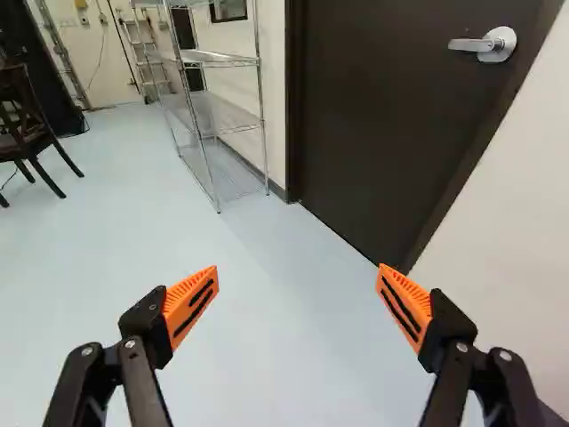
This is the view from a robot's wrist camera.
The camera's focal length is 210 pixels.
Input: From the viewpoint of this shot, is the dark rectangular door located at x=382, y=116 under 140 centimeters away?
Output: Yes
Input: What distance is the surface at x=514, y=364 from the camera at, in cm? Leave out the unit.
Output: 9
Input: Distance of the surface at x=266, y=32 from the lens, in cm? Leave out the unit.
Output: 100
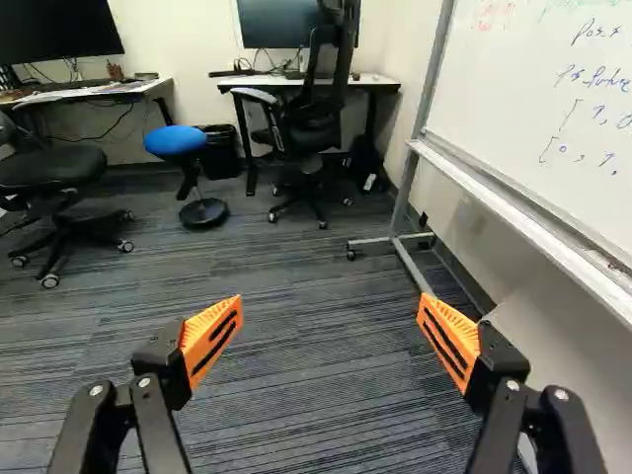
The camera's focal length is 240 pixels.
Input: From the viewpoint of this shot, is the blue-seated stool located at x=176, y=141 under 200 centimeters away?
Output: Yes
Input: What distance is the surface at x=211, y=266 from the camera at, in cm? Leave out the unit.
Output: 136
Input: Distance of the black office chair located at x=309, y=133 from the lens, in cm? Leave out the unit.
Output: 136
